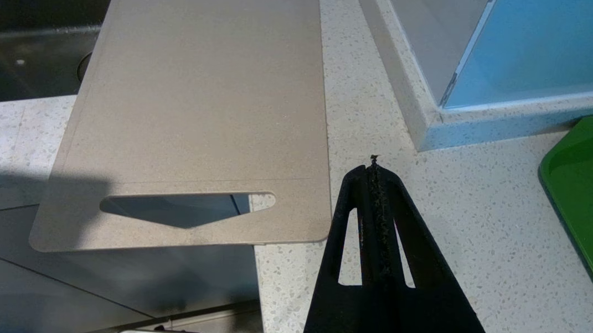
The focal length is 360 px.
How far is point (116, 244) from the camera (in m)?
0.299
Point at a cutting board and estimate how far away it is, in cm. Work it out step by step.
Pixel: (199, 115)
Endpoints: (68, 121), (324, 111)
Span in pixels = sqrt((324 - 68)^2 + (121 - 111)^2) = 256 px
Actual span ≈ 25.9 cm
Distance from the camera = focal length * actual span / span in pixels = 360 * 25.9 / 256 = 36.4 cm
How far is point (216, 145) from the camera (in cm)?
35.1
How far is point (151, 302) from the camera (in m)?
0.860
